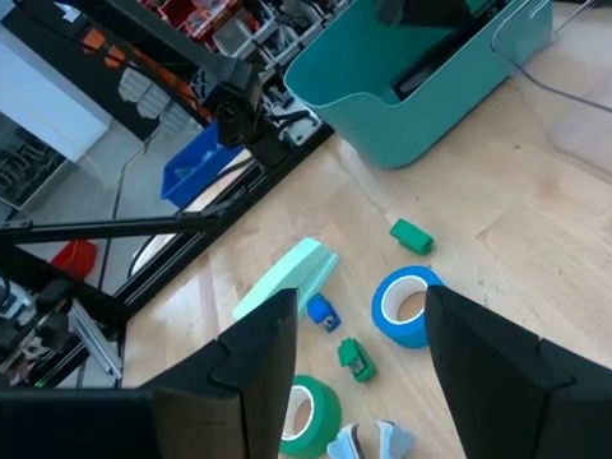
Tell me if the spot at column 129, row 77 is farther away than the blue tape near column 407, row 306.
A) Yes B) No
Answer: A)
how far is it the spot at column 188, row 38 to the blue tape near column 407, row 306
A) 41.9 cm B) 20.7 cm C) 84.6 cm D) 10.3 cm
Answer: A)
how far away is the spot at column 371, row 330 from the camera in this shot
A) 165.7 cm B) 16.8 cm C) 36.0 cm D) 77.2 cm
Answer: C)
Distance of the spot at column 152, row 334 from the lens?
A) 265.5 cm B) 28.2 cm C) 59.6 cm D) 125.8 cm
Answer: C)
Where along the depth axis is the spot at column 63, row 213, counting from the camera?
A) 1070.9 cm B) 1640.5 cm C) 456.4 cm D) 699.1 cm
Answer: C)
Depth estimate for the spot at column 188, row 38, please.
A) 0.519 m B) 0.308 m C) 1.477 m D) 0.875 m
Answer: A)
